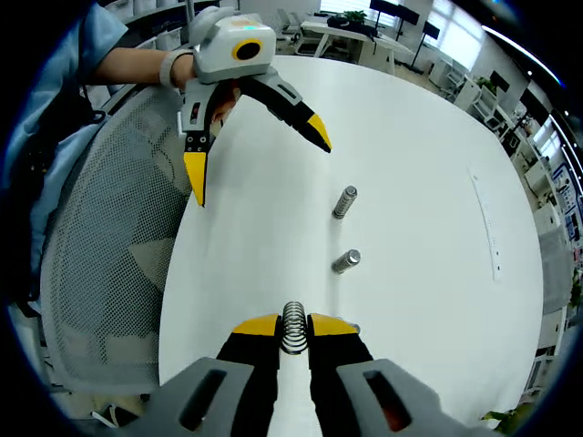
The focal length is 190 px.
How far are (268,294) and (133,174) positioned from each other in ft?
0.853

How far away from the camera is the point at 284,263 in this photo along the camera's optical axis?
0.226 m

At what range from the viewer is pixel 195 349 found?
0.176m

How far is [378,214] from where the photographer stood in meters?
0.259

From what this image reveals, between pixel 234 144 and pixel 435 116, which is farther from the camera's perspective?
pixel 435 116

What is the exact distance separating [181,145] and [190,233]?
0.166 m

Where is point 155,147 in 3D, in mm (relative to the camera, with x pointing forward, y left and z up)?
(229, 223, 124)

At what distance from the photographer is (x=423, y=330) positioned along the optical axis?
0.641ft

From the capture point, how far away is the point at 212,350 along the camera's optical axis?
179 millimetres

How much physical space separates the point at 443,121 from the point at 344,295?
610 mm

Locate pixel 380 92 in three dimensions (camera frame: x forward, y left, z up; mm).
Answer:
(417, -244, 383)

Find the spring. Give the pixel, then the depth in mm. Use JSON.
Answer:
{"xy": [293, 320], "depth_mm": 113}

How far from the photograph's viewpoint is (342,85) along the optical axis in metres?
0.409

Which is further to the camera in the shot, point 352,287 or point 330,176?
point 330,176

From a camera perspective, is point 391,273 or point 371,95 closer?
point 391,273

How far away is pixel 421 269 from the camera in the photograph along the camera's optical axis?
0.229m

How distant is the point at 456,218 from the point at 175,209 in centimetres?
50.3

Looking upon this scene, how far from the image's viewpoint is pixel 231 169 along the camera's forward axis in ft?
0.899
